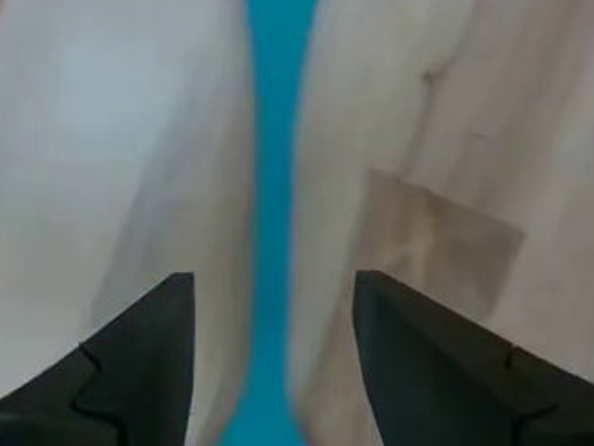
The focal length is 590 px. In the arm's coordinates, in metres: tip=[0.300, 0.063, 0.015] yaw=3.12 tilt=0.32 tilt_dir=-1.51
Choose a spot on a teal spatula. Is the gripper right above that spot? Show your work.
Teal spatula: at (276, 191)
Where the gripper would land: (276, 275)
Offset right in the picture ≈ 0.001 m
Offset up in the picture ≈ 0.020 m
Picture right, in the arm's axes = (cos(yaw), sin(yaw)) = (cos(3.12), sin(3.12)) = (-1.000, 0.022)
Picture up, in the arm's axes = (-sin(yaw), cos(yaw)) = (-0.022, -1.000)
Move = offset right × picture right + offset up × picture up = 0.001 × (-1.000, 0.022) + 0.020 × (-0.022, -1.000) = (-0.001, -0.020) m
New position = tip + move = (0.300, 0.063) + (-0.001, -0.020) = (0.299, 0.043) m
Distance to move = √((-0.001)² + (-0.020)²) = 0.02002 m
Lined up (within 0.02 m)? 0.02002 ≥ 0.02, so no
